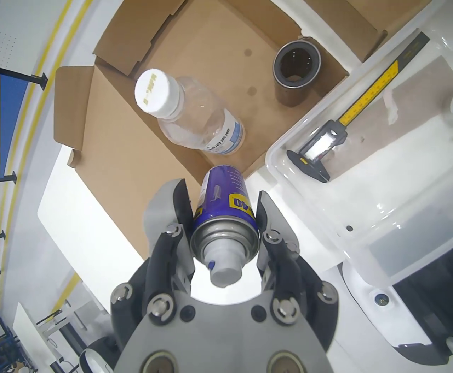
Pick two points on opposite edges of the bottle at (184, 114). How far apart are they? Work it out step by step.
Actual size ≈ 5.6 cm
Endpoints: (164, 134), (211, 91)
Size in pixels = √((211 - 164)² + (134 - 91)²) = 64 px
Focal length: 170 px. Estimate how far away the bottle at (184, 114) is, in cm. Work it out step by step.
Distance from the camera = focal length · actual size / size in pixels = 170 · 5.6 / 64 = 14.9 cm
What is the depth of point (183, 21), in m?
0.269
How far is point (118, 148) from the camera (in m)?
0.311
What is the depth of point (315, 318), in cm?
6.3
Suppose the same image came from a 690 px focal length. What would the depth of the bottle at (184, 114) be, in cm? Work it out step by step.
Distance from the camera = focal length · actual size / size in pixels = 690 · 5.6 / 64 = 60.4 cm
